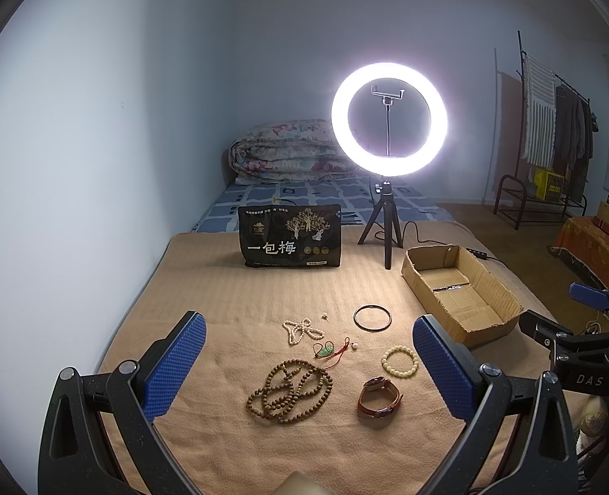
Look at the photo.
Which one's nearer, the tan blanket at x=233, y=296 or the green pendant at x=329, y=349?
That's the green pendant.
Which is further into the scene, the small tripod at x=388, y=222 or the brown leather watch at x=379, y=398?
The small tripod is further.
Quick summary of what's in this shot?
A bedroom scene with beads, bracelets and other jewelry laid out on a tan blanket, along with a black bag, an open cardboard box and a lit ring light on a tripod, seen between two blue-padded gripper fingers.
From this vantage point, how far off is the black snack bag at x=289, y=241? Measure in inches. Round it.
Looks like 22 inches.
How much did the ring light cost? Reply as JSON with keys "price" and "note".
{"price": null, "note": "can't tell the price from the photo"}
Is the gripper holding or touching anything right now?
No, the gripper is open with nothing between its fingers.
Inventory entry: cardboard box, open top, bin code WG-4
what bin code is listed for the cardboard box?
Bin code WG-4
